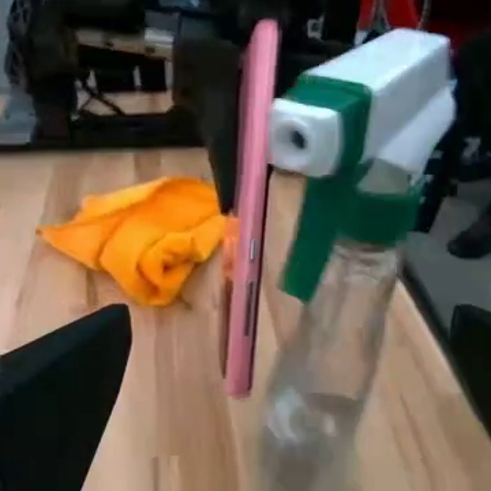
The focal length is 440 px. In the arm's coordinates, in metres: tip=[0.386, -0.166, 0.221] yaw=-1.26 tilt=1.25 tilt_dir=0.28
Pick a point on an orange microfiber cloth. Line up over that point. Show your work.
Orange microfiber cloth: pixel (145, 239)
Spot straight below the gripper: below the picture
Error right in the picture ≈ -0.099 m
Error up in the picture ≈ 0.242 m
Picture right, in the arm's axes = (cos(yaw), sin(yaw)) = (cos(-1.26), sin(-1.26)) = (0.306, -0.952)
Picture up, in the arm's axes = (-sin(yaw), cos(yaw)) = (0.952, 0.306)
Move = error right × picture right + error up × picture up = -0.099 × (0.306, -0.952) + 0.242 × (0.952, 0.306) = (0.200, 0.168) m
Goal = tip + move = (0.386, -0.166) + (0.200, 0.168) = (0.586, 0.002) m
Length of the move = √(0.200² + 0.168²) = 0.261 m
Lined up before moving (within 0.02 m)? 0.261 ≥ 0.02, so no
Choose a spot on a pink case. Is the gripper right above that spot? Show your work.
Pink case: pixel (253, 205)
Spot straight below the gripper: below the picture
Error right in the picture ≈ -0.011 m
Error up in the picture ≈ 0.067 m
Picture right, in the arm's axes = (cos(yaw), sin(yaw)) = (cos(-1.26), sin(-1.26)) = (0.306, -0.952)
Picture up, in the arm's axes = (-sin(yaw), cos(yaw)) = (0.952, 0.306)
Move = error right × picture right + error up × picture up = -0.011 × (0.306, -0.952) + 0.067 × (0.952, 0.306) = (0.060, 0.031) m
Goal = tip + move = (0.386, -0.166) + (0.060, 0.031) = (0.446, -0.135) m
Length of the move = √(0.060² + 0.031²) = 0.068 m
Lined up (within 0.02 m)? 0.068 ≥ 0.02, so no
